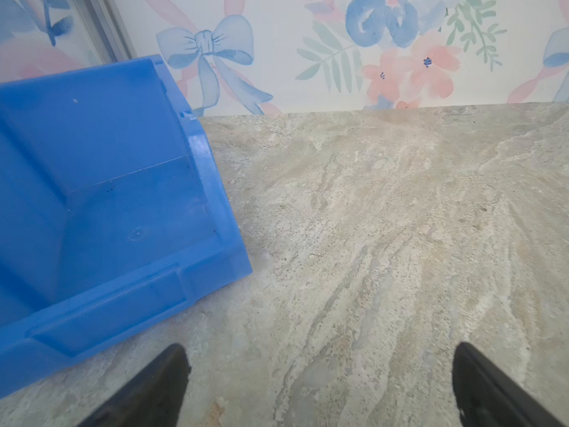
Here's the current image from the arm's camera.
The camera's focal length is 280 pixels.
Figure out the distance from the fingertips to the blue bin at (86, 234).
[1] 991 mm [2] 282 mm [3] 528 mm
2
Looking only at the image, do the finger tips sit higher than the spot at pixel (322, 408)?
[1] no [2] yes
2
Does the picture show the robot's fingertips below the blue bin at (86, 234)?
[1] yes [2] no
1
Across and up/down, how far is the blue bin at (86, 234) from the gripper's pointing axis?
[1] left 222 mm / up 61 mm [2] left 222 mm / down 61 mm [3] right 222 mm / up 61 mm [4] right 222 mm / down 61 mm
2
